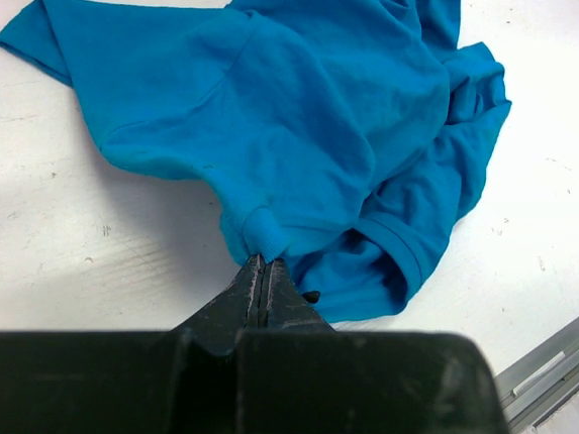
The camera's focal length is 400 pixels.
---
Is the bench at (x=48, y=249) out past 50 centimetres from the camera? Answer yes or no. no
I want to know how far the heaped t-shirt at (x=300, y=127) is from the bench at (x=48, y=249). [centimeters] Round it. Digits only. 16
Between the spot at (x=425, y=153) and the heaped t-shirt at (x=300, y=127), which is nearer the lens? heaped t-shirt at (x=300, y=127)
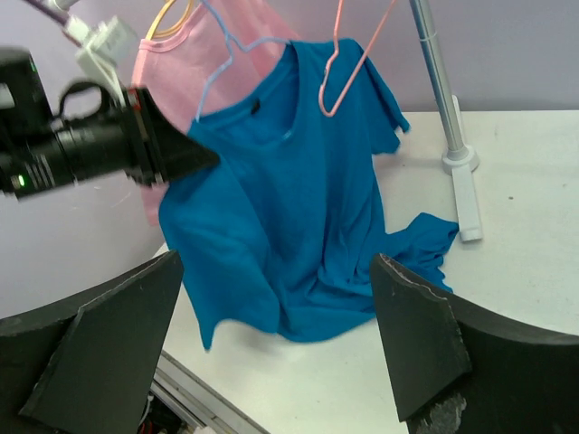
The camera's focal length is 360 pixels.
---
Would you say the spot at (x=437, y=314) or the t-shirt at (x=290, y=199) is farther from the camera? t-shirt at (x=290, y=199)
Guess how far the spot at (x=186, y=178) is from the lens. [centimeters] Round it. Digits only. 41
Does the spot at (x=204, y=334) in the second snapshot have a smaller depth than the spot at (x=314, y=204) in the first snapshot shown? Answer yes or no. no
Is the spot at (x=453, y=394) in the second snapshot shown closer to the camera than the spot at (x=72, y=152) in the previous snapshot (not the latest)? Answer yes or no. yes
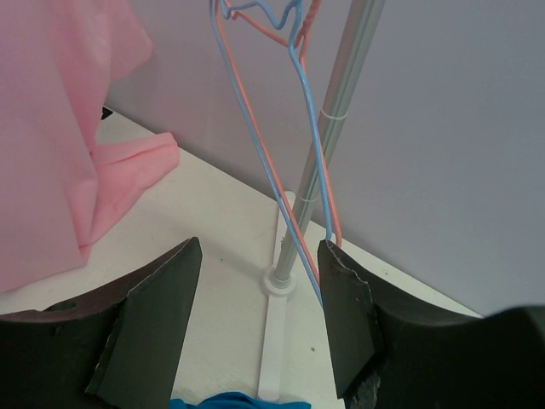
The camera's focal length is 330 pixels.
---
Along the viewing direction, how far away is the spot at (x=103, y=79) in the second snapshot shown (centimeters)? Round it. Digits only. 32
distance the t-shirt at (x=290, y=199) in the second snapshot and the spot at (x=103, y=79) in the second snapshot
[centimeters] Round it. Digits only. 27
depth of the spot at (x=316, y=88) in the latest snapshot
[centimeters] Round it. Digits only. 48
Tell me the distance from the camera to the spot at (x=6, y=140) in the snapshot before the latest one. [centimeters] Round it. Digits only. 28
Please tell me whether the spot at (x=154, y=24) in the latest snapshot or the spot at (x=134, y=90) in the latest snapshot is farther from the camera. spot at (x=134, y=90) in the latest snapshot
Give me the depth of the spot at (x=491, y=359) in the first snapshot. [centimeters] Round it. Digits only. 31
